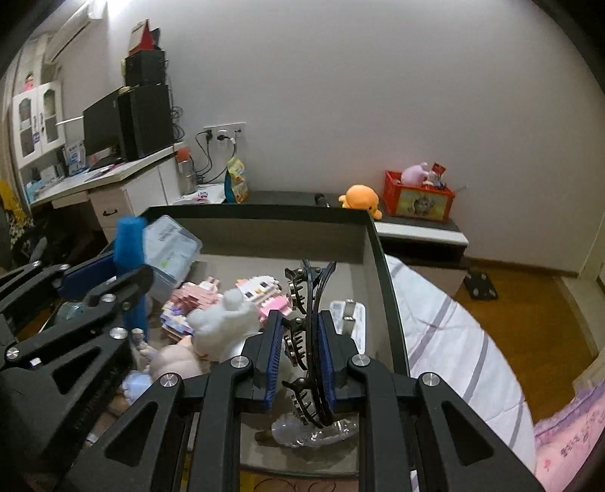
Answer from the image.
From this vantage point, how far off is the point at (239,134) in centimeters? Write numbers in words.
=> one hundred five centimetres
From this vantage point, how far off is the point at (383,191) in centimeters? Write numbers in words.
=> one hundred fourteen centimetres
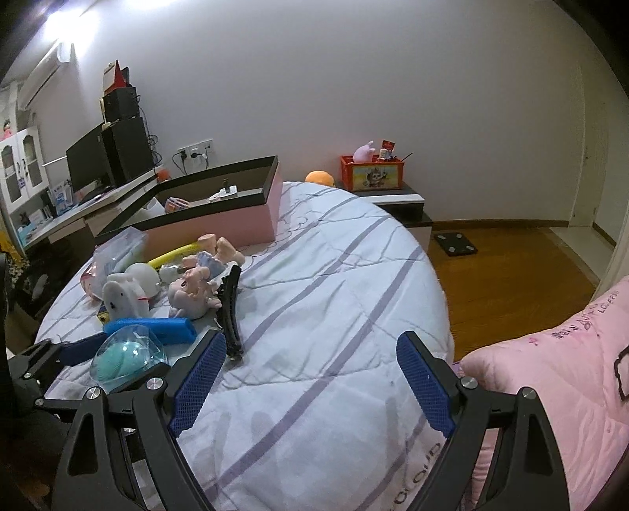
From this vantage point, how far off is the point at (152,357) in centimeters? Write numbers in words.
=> fourteen centimetres
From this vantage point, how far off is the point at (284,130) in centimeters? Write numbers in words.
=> one hundred nineteen centimetres
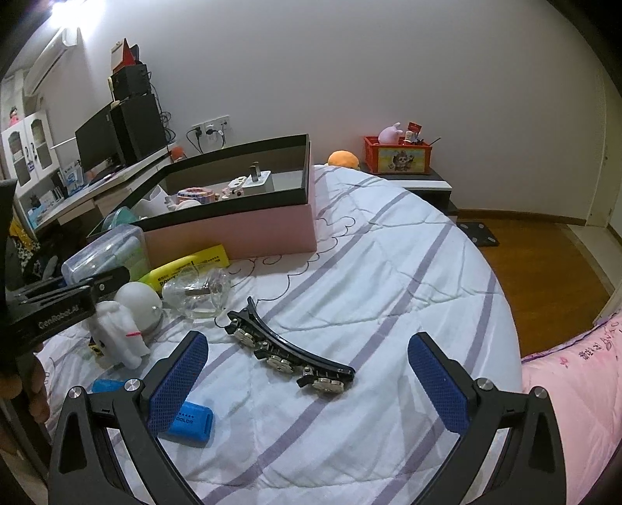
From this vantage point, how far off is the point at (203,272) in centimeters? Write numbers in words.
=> nineteen centimetres
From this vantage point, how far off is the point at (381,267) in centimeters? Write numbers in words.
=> eighteen centimetres
